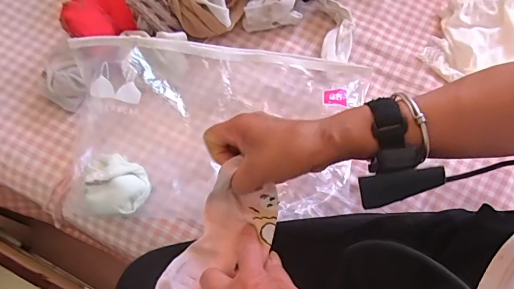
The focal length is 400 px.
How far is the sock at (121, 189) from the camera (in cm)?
49.2
